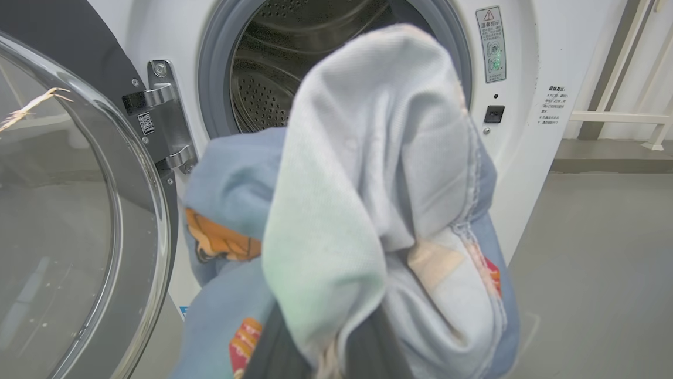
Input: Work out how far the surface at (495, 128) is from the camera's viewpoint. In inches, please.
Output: approximately 14.0 inches
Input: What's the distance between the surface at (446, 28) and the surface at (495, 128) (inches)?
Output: approximately 5.4 inches
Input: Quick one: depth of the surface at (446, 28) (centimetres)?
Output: approximately 29.5 centimetres
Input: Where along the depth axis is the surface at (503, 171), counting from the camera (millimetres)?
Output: approximately 371 millimetres
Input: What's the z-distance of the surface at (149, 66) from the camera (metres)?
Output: approximately 0.292 metres
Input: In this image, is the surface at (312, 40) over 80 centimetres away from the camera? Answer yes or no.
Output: no
